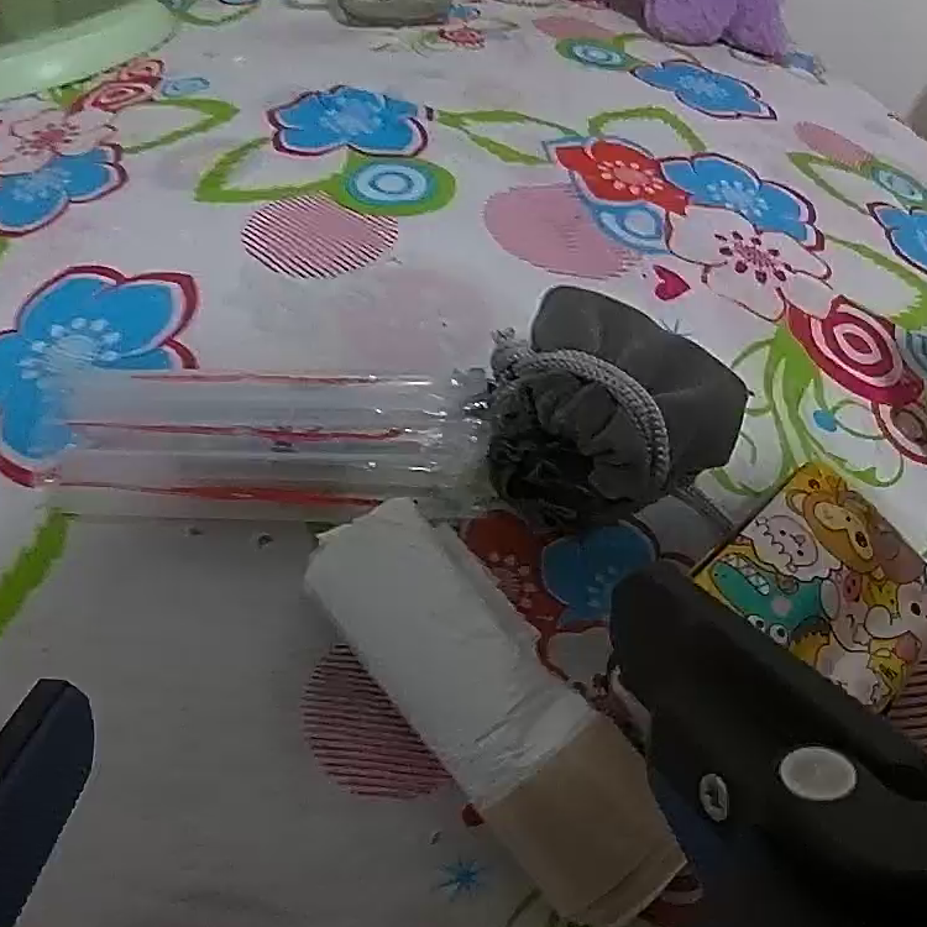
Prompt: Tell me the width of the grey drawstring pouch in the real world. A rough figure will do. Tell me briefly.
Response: Something like 2 in.

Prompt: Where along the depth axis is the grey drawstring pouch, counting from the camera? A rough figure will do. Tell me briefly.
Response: Approximately 6 in.

